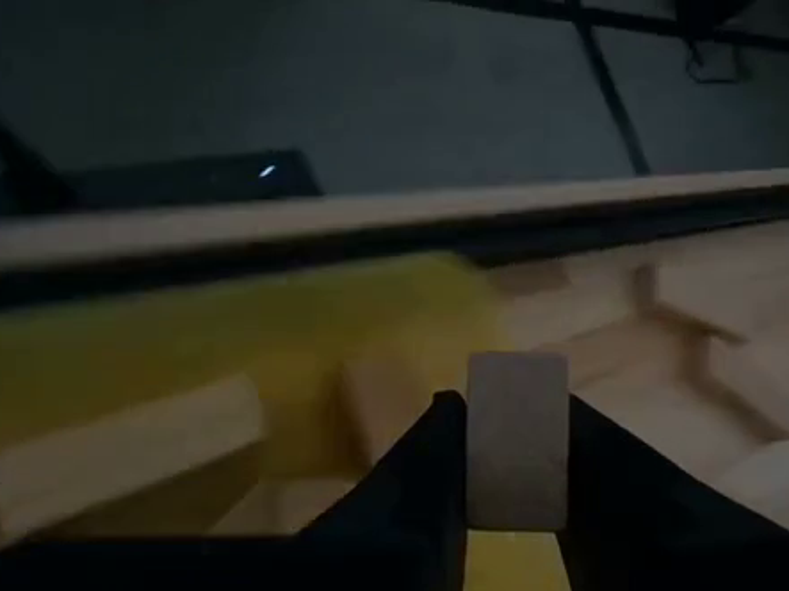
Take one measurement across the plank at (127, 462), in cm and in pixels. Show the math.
Actual size ≈ 2.3 cm
Edges: (111, 416), (137, 490)
Apparent size = √((137 − 111)² + (490 − 416)²) = 78 px
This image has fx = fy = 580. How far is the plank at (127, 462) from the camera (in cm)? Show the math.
Distance from the camera = focal length × actual size ÷ apparent size = 580 × 2.3 ÷ 78 = 17.1 cm
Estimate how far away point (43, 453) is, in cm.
15.9
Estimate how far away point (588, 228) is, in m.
0.299
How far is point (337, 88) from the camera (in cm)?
131.5
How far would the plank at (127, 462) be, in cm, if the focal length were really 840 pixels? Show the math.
Distance from the camera = focal length × actual size ÷ apparent size = 840 × 2.3 ÷ 78 = 24.8 cm
